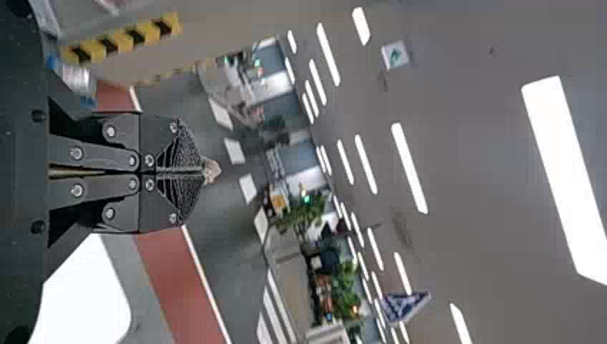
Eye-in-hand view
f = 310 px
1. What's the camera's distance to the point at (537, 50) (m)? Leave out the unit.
1.80
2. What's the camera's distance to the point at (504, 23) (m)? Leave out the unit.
1.98
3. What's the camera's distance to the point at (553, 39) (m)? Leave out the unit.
1.68
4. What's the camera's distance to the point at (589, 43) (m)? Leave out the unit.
1.51
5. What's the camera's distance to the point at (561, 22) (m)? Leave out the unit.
1.60
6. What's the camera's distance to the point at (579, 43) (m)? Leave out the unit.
1.56
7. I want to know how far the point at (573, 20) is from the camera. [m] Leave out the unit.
1.55
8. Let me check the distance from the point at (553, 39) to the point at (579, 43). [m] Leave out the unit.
0.15
